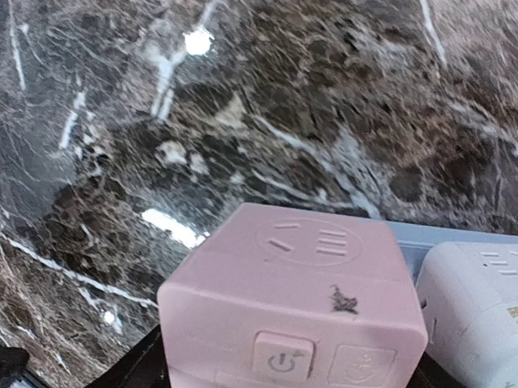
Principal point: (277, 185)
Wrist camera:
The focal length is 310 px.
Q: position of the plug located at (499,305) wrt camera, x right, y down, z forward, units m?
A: (0.058, 0.031, 0.063)
